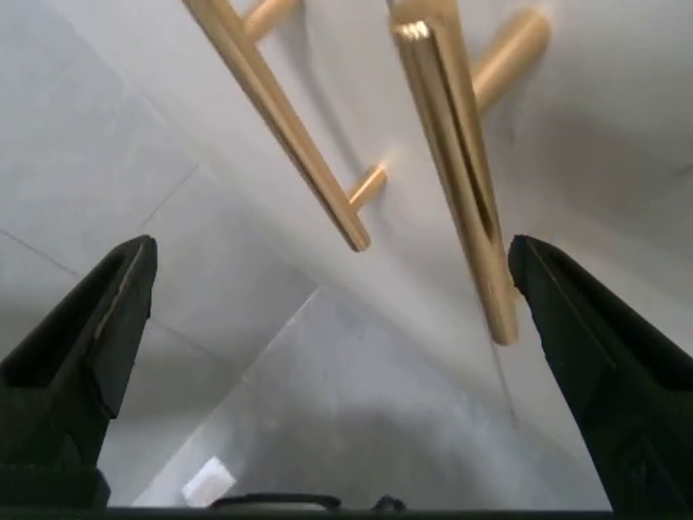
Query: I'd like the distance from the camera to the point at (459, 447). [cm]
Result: Its depth is about 66.9 cm.
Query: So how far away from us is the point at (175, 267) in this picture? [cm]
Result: Approximately 62.2 cm.
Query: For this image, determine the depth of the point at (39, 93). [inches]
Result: Maybe 16.2 in.
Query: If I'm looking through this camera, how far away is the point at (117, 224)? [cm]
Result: It's roughly 53.1 cm from the lens.
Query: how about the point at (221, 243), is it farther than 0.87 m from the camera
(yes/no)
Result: no
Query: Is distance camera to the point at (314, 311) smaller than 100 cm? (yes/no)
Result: yes
